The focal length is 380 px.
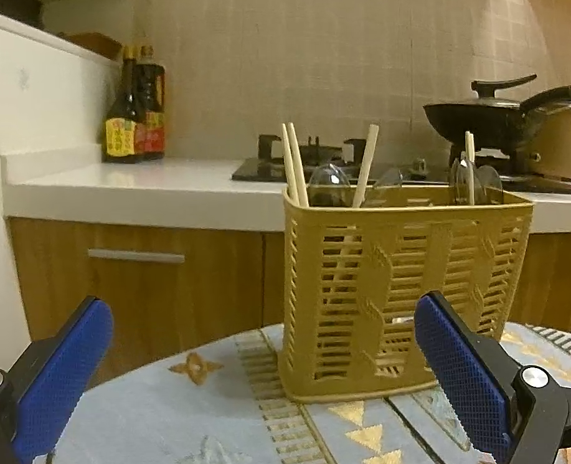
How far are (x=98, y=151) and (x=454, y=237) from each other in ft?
2.570

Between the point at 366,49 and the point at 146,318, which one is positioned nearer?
the point at 146,318

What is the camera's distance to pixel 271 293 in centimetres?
51.9

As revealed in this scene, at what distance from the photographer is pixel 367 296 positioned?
23.9 cm

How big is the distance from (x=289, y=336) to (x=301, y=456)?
3.36 inches

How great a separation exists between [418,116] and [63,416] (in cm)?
112.1

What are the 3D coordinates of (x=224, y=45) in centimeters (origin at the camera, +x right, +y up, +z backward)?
(-16.6, 51.3, -96.2)

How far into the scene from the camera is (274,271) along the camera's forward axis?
20.03 inches

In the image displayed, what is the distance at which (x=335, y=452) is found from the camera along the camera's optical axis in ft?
0.699

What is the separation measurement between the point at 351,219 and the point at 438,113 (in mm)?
678

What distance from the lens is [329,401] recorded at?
0.260m

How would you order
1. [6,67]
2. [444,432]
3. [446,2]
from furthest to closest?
[446,2], [6,67], [444,432]

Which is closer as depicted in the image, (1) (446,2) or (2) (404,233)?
(2) (404,233)

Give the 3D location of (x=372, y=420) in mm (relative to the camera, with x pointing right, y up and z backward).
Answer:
(61, -132, -240)

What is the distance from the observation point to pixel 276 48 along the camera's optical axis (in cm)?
97.2

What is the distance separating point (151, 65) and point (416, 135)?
75.6 cm

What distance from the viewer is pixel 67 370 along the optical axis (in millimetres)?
78

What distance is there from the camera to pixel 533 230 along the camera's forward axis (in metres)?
0.503

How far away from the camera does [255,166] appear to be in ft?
2.331

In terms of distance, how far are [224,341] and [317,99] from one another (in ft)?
2.728

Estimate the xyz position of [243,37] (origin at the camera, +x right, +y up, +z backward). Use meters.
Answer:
(-0.112, 0.537, -0.959)

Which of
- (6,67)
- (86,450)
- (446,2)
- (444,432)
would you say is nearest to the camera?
(86,450)

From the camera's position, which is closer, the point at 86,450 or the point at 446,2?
the point at 86,450
